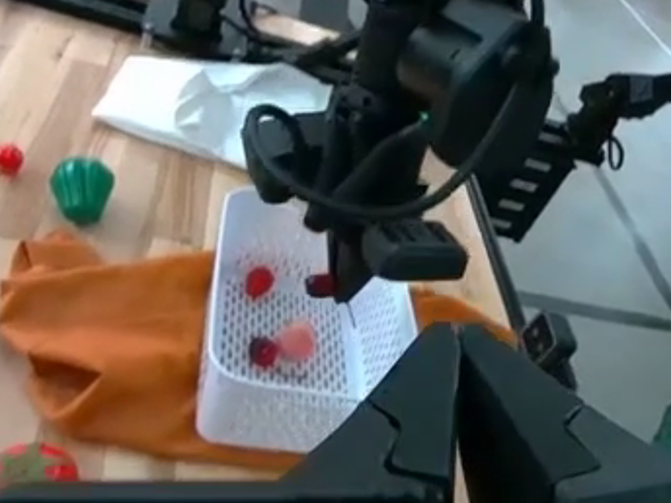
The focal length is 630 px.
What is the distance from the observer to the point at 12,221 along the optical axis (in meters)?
0.55

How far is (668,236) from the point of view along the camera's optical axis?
9.251 feet

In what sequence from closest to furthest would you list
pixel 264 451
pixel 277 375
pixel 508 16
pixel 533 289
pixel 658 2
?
pixel 508 16
pixel 264 451
pixel 277 375
pixel 533 289
pixel 658 2

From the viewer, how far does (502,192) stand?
1007 millimetres

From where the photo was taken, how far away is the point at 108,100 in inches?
27.04

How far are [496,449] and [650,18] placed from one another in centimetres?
584.7

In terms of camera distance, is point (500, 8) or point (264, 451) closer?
point (500, 8)

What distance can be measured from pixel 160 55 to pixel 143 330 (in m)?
0.43

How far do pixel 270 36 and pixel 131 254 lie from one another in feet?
1.44

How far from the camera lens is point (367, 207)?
37.5 centimetres

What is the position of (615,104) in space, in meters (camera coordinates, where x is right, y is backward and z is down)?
(0.426, -0.916, -0.224)

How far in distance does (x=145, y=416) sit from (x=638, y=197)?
10.112ft

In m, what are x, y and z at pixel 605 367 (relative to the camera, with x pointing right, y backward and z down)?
(0.902, -2.020, 0.388)

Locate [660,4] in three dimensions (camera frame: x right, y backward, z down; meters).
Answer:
(2.850, -5.214, -2.170)

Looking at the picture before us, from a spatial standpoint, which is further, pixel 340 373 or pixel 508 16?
pixel 340 373

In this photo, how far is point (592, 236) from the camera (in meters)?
2.58

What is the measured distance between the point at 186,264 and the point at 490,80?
31.9 cm

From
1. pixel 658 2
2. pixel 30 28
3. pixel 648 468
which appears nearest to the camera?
pixel 648 468

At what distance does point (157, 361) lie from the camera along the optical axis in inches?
18.19

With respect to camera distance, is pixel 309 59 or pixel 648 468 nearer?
pixel 648 468

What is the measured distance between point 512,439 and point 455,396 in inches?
0.43

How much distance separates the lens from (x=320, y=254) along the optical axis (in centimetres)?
57.1

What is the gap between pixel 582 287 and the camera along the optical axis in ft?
7.53
